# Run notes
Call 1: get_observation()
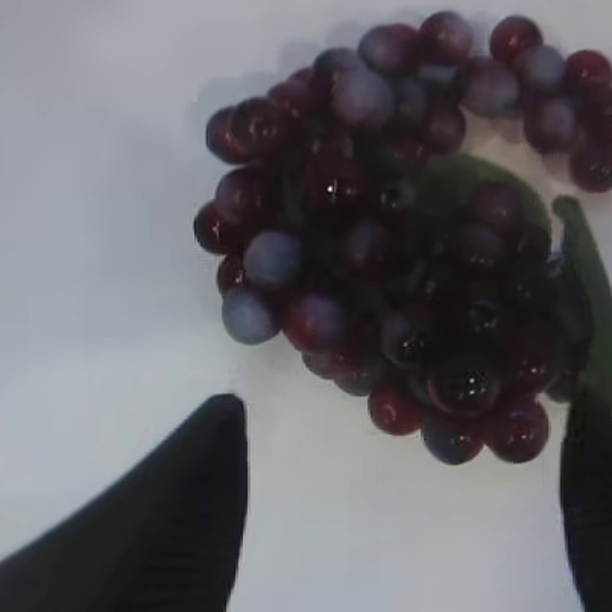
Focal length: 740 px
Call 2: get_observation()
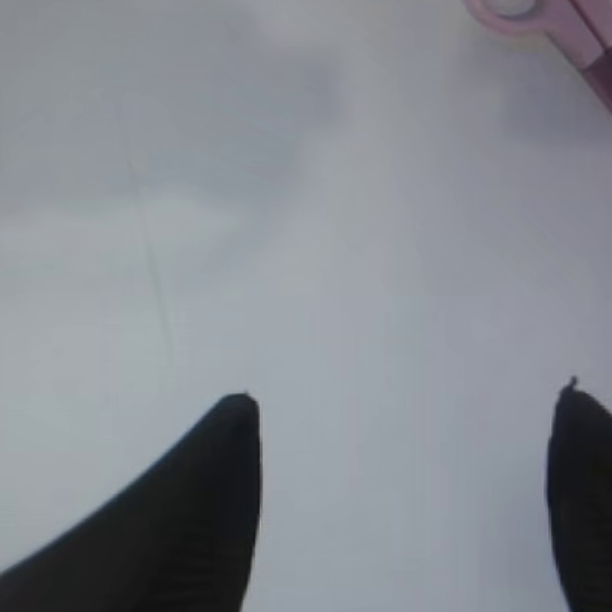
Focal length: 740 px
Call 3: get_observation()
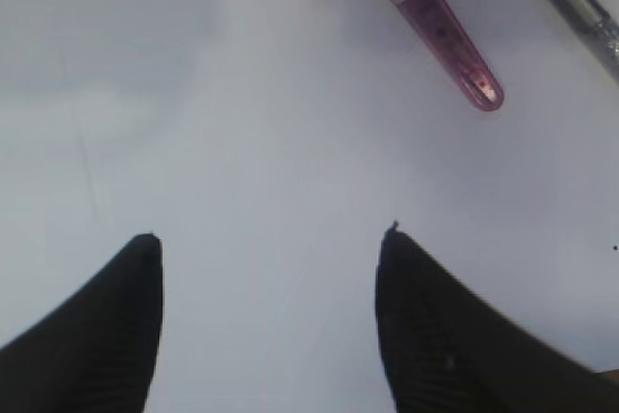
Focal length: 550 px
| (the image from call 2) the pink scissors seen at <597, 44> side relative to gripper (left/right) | right |
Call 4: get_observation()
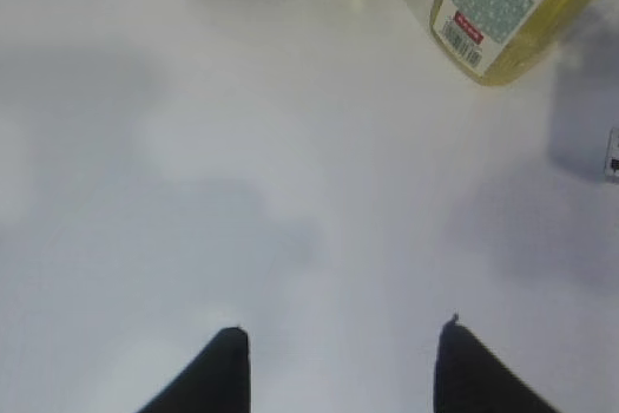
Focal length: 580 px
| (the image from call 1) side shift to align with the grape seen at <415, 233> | right by 0.004 meters |
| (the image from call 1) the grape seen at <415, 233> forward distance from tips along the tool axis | 0.108 meters |
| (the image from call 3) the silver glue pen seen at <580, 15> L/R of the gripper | right |
